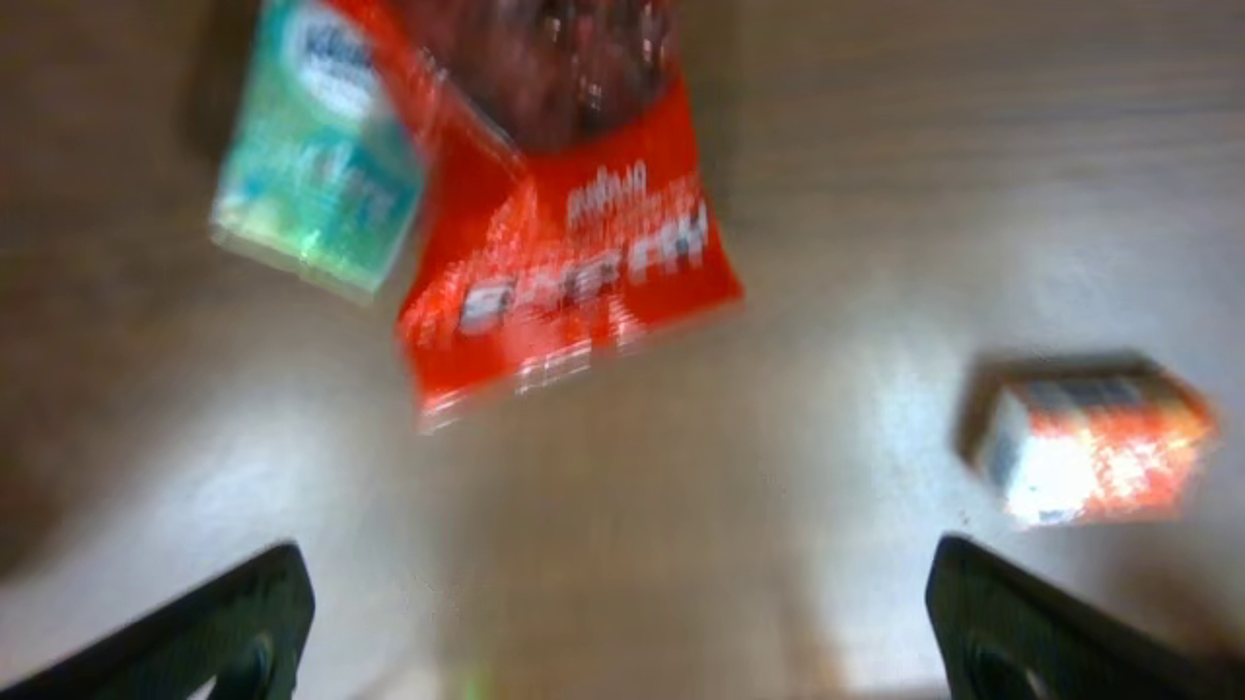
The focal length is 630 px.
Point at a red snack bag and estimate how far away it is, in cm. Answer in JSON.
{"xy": [576, 255], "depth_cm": 18.1}
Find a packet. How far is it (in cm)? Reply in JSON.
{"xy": [321, 174], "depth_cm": 18.0}
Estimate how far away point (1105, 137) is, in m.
0.213
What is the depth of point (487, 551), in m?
0.296
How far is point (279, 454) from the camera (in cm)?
26.3
